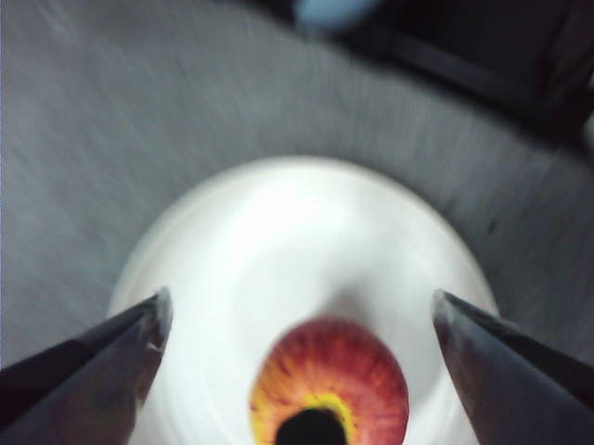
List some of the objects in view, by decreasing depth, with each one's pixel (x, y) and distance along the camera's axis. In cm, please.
- white plate: [253, 251]; 24.2 cm
- red apple: [337, 366]; 16.1 cm

